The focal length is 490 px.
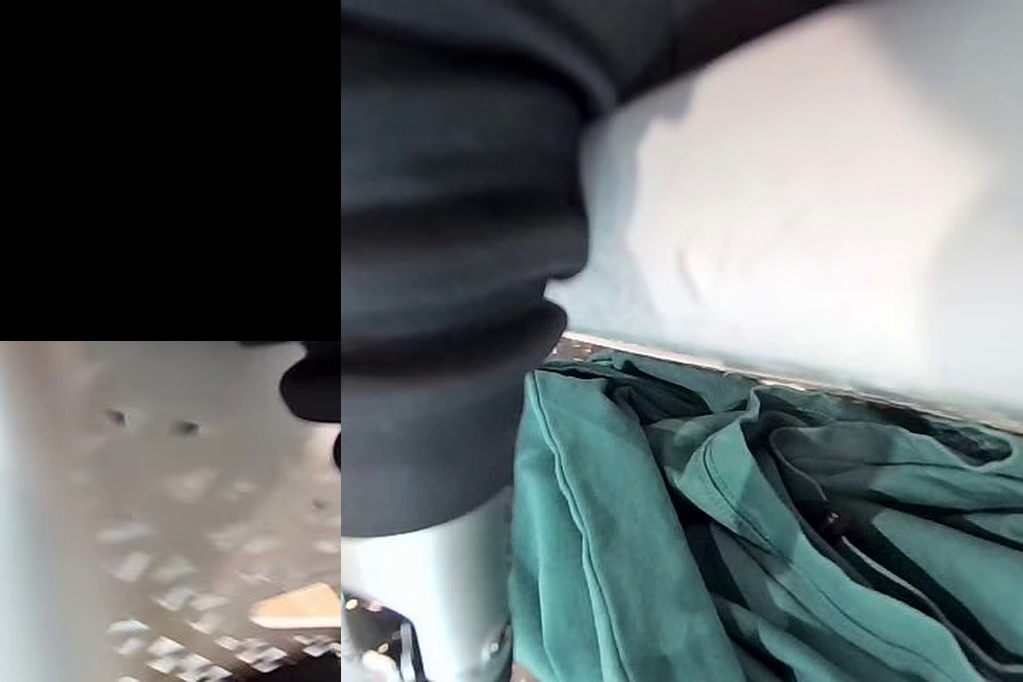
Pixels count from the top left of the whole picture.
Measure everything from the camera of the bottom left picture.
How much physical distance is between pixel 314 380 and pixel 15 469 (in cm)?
3.7

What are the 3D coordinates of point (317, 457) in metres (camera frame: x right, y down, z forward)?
(0.026, -0.010, 0.085)

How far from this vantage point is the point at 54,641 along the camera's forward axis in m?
0.065

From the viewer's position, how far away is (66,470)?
2.45 inches

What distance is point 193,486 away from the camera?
0.268 ft

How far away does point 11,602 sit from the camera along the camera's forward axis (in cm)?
6.3

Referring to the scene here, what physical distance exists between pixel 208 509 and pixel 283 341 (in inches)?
1.57

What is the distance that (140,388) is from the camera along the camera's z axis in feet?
0.205

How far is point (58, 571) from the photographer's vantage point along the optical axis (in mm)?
65

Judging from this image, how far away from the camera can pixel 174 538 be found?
0.094 metres

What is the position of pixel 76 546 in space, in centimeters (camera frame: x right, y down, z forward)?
(-1.3, 0.5, 6.6)

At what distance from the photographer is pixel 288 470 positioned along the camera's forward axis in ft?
0.283

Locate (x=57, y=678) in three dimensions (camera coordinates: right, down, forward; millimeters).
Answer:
(-15, 22, 64)

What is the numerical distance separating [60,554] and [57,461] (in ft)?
0.041

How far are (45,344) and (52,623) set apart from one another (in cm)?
3.5

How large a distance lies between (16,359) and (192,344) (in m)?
0.020

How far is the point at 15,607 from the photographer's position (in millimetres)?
63
